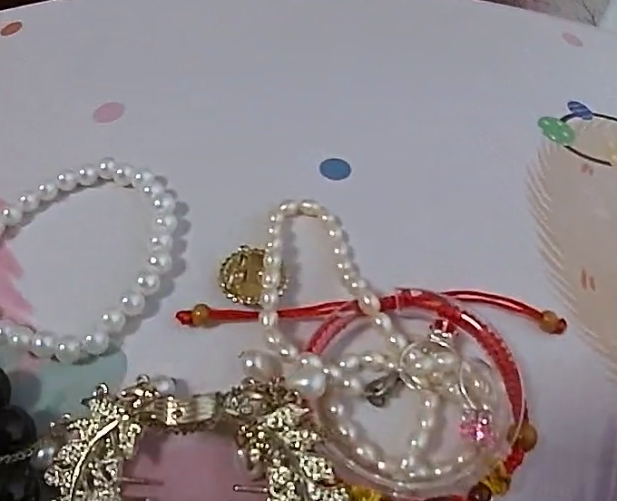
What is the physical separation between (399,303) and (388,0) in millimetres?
185

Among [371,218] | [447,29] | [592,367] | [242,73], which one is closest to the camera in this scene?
[592,367]

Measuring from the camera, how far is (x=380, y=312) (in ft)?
0.50

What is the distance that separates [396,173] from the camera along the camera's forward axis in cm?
18.9

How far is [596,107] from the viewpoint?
230 mm

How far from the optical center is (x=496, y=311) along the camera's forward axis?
0.16 m

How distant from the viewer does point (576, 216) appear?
186mm

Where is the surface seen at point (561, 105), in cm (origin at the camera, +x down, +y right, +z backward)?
(-7.0, 11.1, -22.6)

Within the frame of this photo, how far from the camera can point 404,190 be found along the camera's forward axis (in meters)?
0.18

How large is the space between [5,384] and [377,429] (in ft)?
0.33

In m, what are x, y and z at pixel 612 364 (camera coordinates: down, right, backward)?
(0.030, 0.094, -0.151)

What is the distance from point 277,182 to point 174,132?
0.05 meters

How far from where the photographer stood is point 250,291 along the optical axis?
0.506 feet

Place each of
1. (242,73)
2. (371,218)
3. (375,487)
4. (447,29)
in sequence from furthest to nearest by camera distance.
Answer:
(447,29) → (242,73) → (371,218) → (375,487)

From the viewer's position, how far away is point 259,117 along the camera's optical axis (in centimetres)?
20.3

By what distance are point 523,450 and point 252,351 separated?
74 mm

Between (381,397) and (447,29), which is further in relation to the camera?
(447,29)

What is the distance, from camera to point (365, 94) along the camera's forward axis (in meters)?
0.21

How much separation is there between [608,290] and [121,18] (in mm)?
243

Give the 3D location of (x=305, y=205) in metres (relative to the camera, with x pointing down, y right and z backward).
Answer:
(-0.014, -0.001, -0.175)

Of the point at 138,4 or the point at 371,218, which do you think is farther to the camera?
the point at 138,4

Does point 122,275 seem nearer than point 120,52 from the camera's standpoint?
Yes

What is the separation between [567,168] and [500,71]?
0.06 meters
